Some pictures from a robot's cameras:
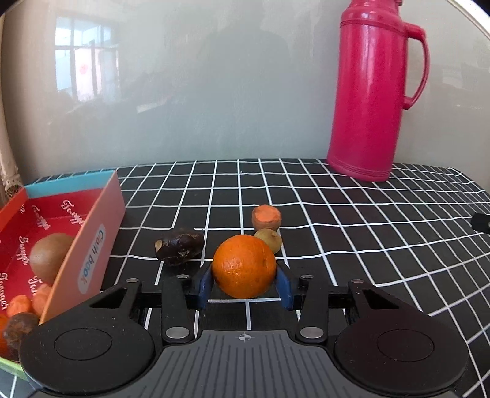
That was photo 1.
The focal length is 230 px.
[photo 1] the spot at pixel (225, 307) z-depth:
16.7cm
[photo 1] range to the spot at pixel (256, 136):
43.1cm
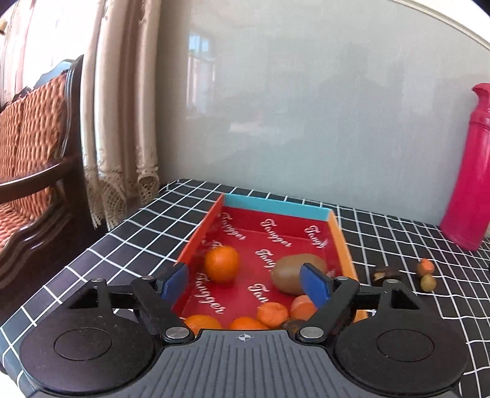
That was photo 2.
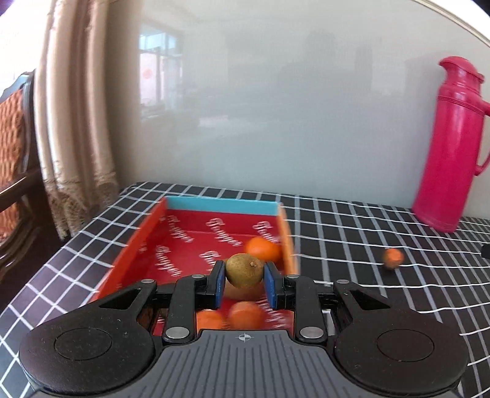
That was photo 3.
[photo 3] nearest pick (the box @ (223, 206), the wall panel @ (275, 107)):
the box
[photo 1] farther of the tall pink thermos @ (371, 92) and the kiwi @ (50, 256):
the tall pink thermos
